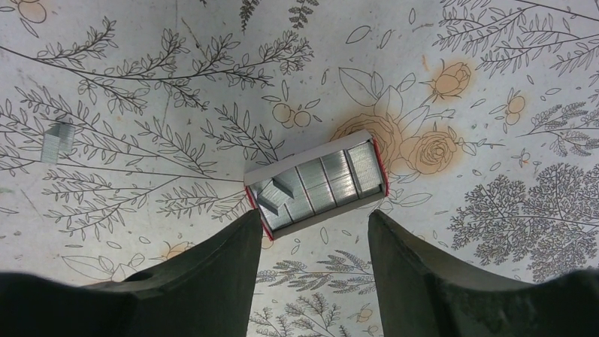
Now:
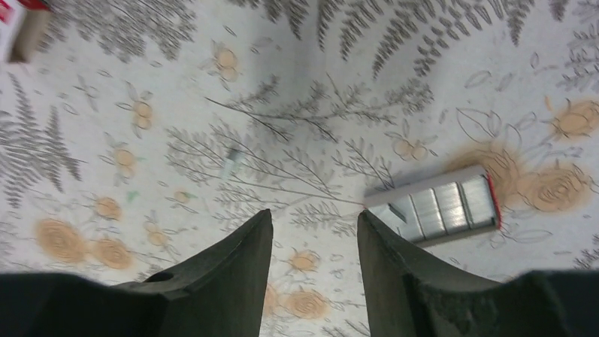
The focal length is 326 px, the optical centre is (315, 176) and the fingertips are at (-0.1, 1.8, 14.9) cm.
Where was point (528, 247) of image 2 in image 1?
[413, 211]
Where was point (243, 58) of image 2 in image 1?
out of view
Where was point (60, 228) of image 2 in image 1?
out of view
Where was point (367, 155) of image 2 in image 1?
[243, 123]
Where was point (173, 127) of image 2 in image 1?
out of view
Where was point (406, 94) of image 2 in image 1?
[283, 49]
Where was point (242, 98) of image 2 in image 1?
[62, 50]
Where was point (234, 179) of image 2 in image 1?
[68, 163]
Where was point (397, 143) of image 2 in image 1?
[277, 108]
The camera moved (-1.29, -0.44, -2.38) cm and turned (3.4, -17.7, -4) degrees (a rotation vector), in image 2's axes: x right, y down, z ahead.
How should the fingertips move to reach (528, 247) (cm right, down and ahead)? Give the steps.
In image 1: (413, 211)
Lens distortion: small
Corrected for the turn = (413, 211) rotated by (-3.4, 17.7, 4) degrees = (536, 250)
Disparity in x = 536 - 528 = 8 px, too small to triangulate
Depth ≈ 19.4 cm
Right of the camera = (x - centre x) × depth / focal length = (528 - 315) × 19.4 / 326 = 12.7 cm
Down from the camera = (y - centre y) × depth / focal length = (247 - 176) × 19.4 / 326 = 4.2 cm
Offset = (right, down, depth) - fingertips = (12.7, 4.2, 19.4) - (-0.1, 1.8, 14.9) = (12.8, 2.4, 4.5) cm
Would the fingertips close on that exact spot? no
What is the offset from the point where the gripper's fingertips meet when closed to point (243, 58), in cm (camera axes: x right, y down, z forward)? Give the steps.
In image 1: out of view, so can't triangulate
Depth ≈ 17.0 cm
Right of the camera = (x - centre x) × depth / focal length = (243 - 315) × 17.0 / 326 = -3.8 cm
Down from the camera = (y - centre y) × depth / focal length = (58 - 176) × 17.0 / 326 = -6.2 cm
Offset = (right, down, depth) - fingertips = (-3.8, -6.2, 17.0) - (-0.1, 1.8, 14.9) = (-3.7, -8.0, 2.1) cm
Would the fingertips close on that exact spot? no
